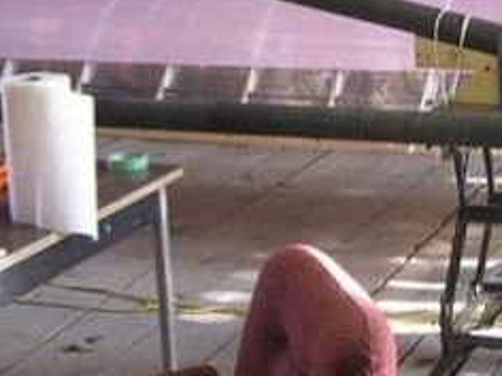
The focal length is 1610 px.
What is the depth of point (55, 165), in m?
3.000
